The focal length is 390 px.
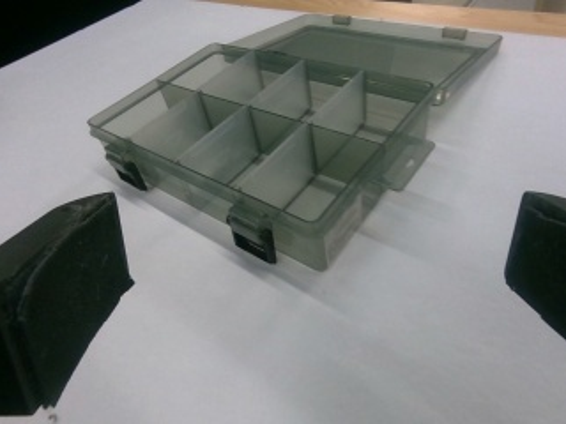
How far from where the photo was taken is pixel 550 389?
14.6cm

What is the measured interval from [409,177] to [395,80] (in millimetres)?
86

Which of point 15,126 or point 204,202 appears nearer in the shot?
point 204,202

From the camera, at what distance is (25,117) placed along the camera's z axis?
1.252 ft

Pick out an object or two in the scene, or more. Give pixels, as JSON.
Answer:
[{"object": "box", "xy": [267, 149]}]

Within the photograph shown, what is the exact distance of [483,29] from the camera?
1.250 feet

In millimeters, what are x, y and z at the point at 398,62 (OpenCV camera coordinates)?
(99, -128, 327)

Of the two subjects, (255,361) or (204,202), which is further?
(204,202)

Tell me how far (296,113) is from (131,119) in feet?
0.406

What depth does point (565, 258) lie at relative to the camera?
75 millimetres

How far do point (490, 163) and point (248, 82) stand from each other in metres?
0.187

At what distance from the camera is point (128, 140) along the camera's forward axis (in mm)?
241

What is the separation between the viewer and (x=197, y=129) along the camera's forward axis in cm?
28.2

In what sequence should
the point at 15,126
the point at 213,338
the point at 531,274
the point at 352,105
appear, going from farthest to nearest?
the point at 15,126 > the point at 352,105 > the point at 213,338 > the point at 531,274

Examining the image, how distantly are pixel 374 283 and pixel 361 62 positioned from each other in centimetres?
22.4

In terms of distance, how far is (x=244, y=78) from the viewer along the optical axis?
30.4cm

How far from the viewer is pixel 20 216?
0.894ft

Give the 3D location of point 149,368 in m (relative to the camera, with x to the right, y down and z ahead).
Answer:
(-0.062, 0.073, 0.179)
